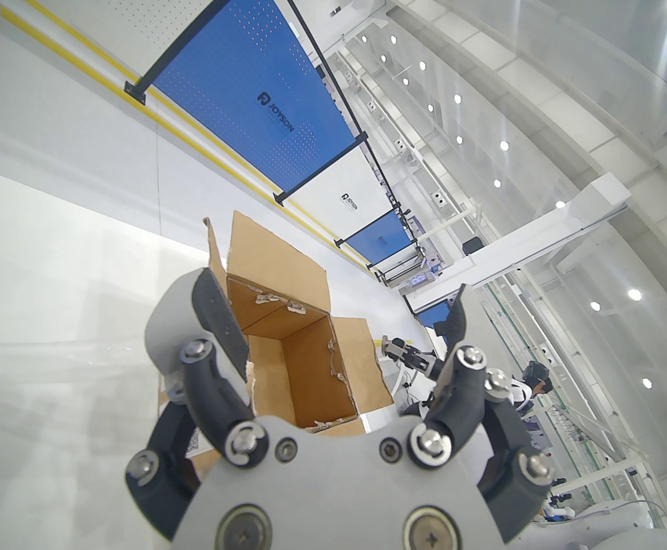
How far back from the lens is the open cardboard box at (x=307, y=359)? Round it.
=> about 0.6 m
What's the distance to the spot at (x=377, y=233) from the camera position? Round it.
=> about 4.1 m
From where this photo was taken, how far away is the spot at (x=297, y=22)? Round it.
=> about 1.7 m
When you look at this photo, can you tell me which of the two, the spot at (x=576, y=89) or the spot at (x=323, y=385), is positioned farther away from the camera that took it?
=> the spot at (x=576, y=89)
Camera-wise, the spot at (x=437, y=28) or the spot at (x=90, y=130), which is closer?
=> the spot at (x=90, y=130)
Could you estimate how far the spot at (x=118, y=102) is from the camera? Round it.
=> about 1.4 m
